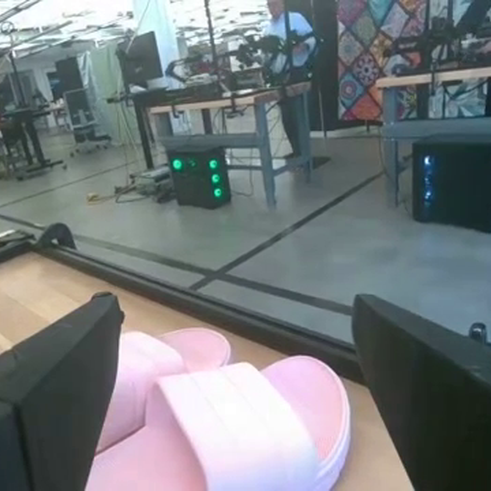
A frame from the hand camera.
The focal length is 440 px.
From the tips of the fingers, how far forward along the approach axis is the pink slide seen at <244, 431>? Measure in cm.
10
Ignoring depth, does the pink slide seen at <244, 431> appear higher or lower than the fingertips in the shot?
Lower
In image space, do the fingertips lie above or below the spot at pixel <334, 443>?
Above
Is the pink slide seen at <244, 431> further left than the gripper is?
No
